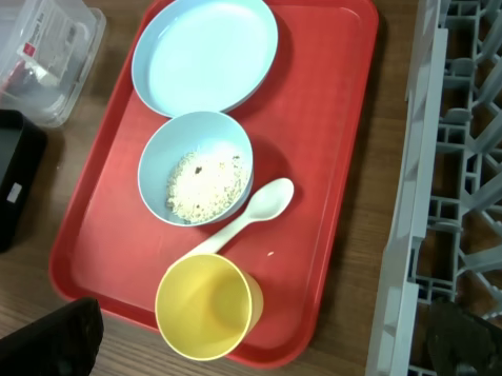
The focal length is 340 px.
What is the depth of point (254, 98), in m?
0.390
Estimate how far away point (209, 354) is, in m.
0.248
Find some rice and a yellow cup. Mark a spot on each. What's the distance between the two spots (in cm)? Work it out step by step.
Rice: at (209, 175), depth ≈ 35.8 cm
Yellow cup: at (209, 295), depth ≈ 32.2 cm
Gap across the image ≈ 11.5 cm
Depth gap = 35.8 - 32.2 = 3.6 cm
Total distance = √(gap across the image² + depth gap²) = √(11.5² + 3.6²) = 12.1 cm
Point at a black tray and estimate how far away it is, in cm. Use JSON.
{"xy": [6, 140], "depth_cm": 46.5}
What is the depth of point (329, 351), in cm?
29.9
